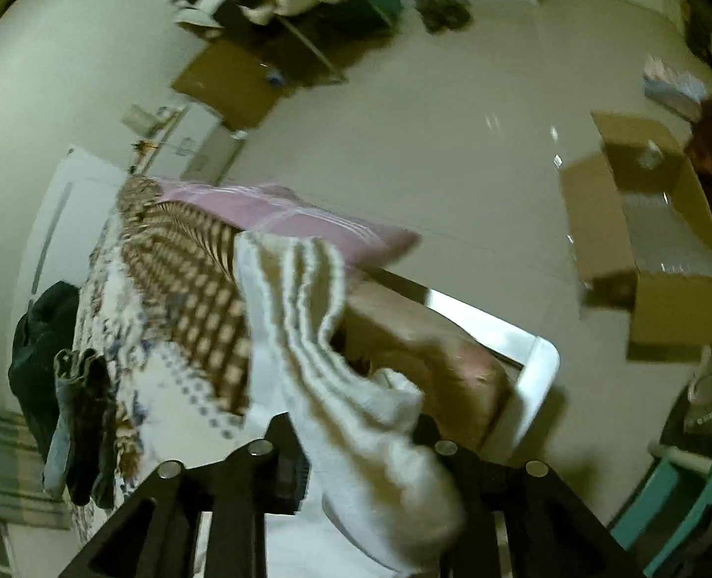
Looking through the camera, the spot at <445, 175> is about 30.7 inches away.
The scene depth at the spot at <299, 388> is 3.3 inches.
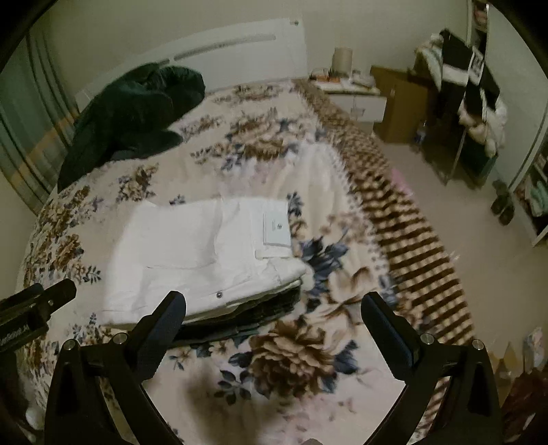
Looking through the camera, the spot at <265, 123> is about 25.9 inches away.
The scene depth at the spot at <424, 294> is 11.2 inches.
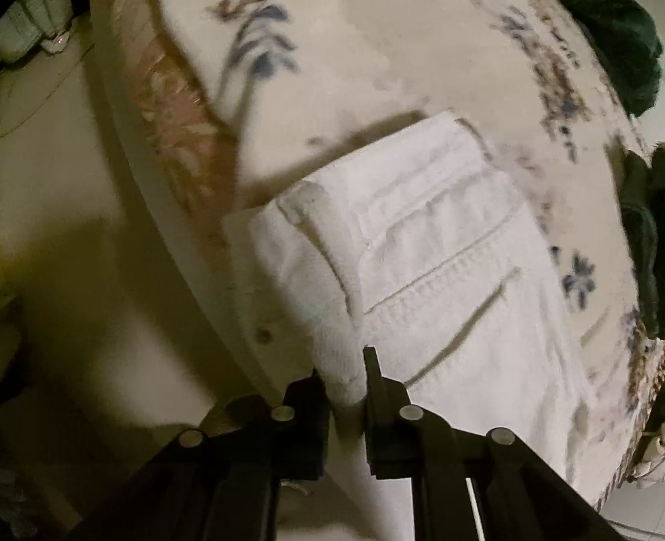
Looking through the camera, the spot at <520, 112> is about 8.0 inches away.
The scene depth at the spot at <382, 255> is 5.9 inches.
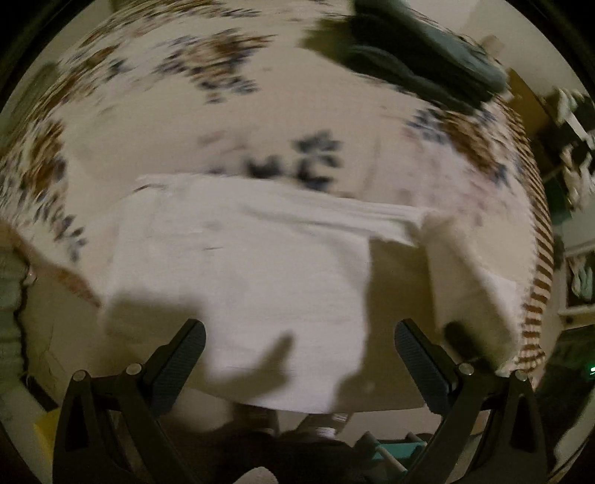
Looking through the camera, the spot at <415, 268> is about 9.4 inches away.
The scene depth at the spot at <361, 292> is 8.7 inches.
